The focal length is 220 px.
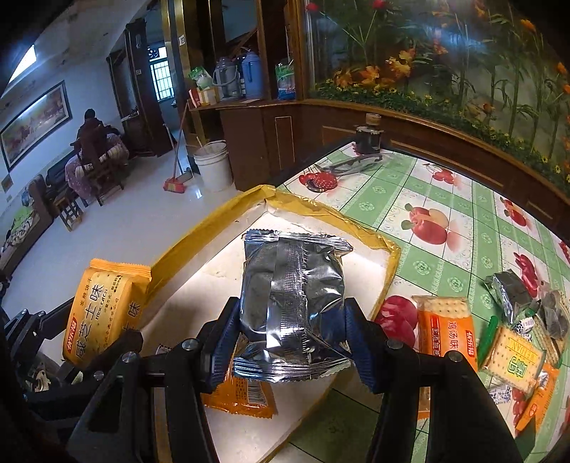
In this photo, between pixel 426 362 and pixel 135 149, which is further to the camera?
pixel 135 149

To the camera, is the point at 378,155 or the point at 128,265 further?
the point at 378,155

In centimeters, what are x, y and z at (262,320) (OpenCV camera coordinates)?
(-1.4, 3.7, 10.3)

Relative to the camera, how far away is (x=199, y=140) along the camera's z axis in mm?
1752

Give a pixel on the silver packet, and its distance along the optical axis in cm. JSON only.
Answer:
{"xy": [292, 303], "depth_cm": 10.7}

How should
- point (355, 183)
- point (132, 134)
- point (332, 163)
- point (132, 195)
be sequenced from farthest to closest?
1. point (132, 134)
2. point (132, 195)
3. point (332, 163)
4. point (355, 183)

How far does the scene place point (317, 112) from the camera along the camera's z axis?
1.100 m

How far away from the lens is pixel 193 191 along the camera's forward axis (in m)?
1.854

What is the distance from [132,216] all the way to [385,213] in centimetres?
220.4

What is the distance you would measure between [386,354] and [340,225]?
0.581 ft

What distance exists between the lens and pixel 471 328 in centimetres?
14.0

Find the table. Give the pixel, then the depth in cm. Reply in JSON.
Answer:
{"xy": [410, 199], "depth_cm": 31.3}

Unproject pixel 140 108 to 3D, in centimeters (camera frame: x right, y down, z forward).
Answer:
(-230.2, -209.0, 226.5)

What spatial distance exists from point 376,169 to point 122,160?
3251 millimetres

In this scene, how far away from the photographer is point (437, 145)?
2.697ft

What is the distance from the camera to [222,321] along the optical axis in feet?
0.301

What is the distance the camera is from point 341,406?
13.5 cm

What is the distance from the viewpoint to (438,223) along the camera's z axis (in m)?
0.270
